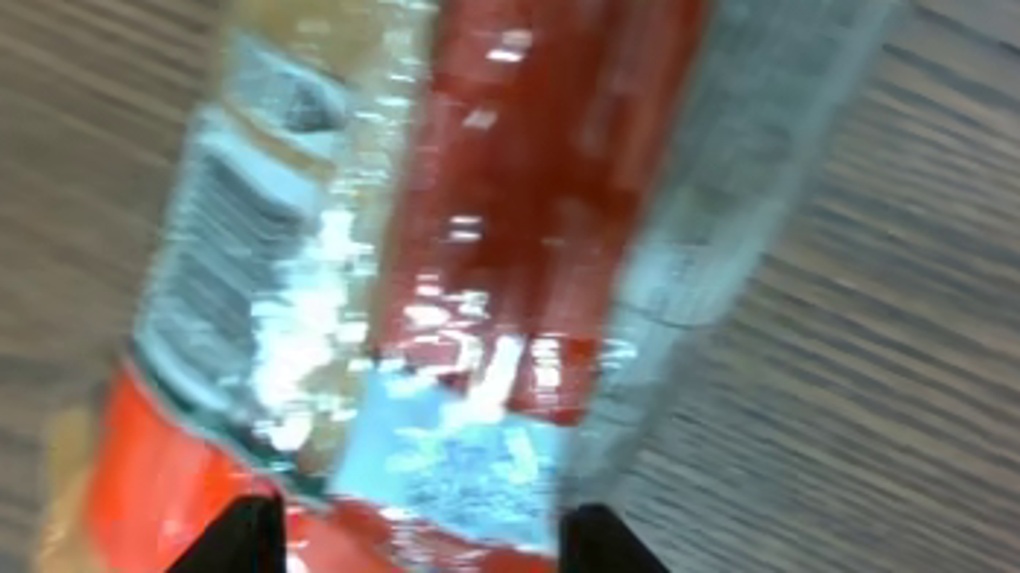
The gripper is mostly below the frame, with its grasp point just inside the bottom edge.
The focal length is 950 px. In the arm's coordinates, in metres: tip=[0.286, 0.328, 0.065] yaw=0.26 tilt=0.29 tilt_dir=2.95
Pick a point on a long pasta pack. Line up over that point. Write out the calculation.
Long pasta pack: pixel (486, 188)
Going straight down, the gripper lands at: (491, 402)
Offset right in the picture ~ -0.001 m
Offset up in the picture ~ 0.029 m
Picture right, in the arm's axes = (cos(yaw), sin(yaw)) = (cos(0.26), sin(0.26)) = (0.966, 0.257)
Picture up, in the arm's axes = (-sin(yaw), cos(yaw)) = (-0.257, 0.966)
Move = offset right * picture right + offset up * picture up = -0.001 * (0.966, 0.257) + 0.029 * (-0.257, 0.966) = (-0.008, 0.028) m
Target = tip + move = (0.286, 0.328) + (-0.008, 0.028) = (0.278, 0.356) m
Distance to move = sqrt((-0.008)**2 + 0.028**2) = 0.029 m
Lined up already (within 0.02 m)? 0.029 >= 0.02, so no
